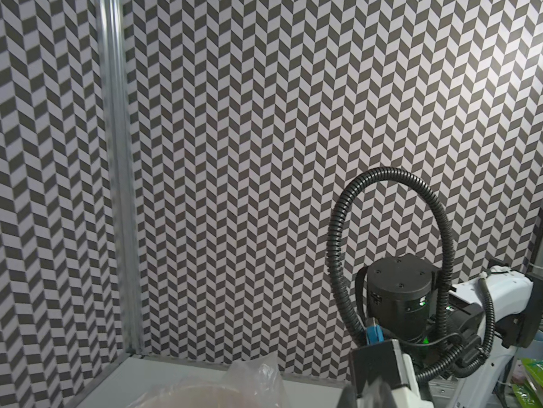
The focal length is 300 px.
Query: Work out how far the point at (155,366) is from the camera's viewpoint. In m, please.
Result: 0.827
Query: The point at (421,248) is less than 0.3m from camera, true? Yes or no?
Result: no
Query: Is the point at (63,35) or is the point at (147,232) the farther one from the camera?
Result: point at (147,232)
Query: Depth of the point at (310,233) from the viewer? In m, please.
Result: 0.695
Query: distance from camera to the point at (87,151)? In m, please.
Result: 0.688
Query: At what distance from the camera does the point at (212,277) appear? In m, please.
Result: 0.779
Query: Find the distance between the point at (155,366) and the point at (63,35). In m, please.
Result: 0.668
